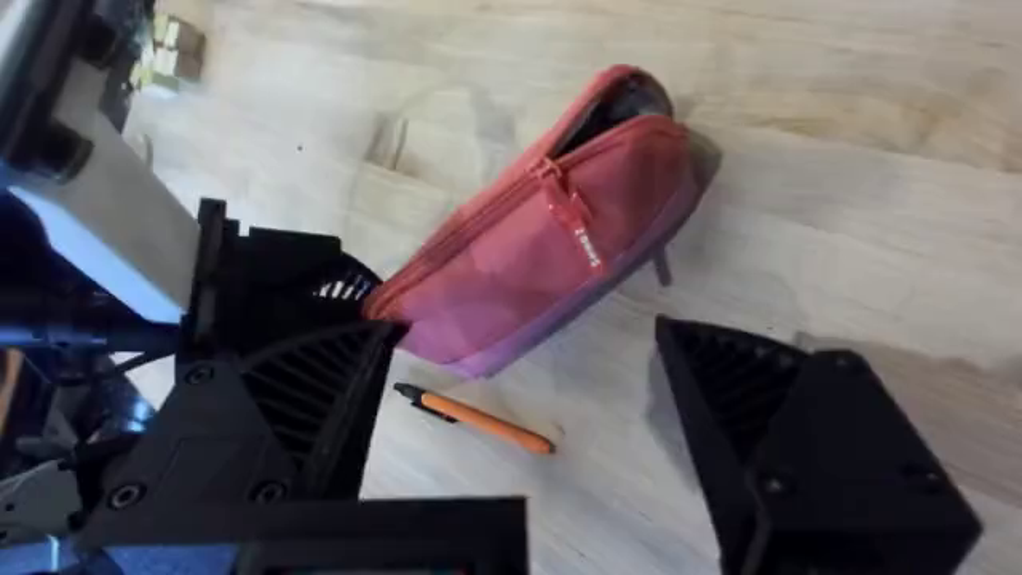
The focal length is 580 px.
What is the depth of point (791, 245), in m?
0.310
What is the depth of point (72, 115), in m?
0.194
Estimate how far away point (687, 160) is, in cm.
31.6
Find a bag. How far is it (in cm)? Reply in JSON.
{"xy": [543, 240], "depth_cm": 31.0}
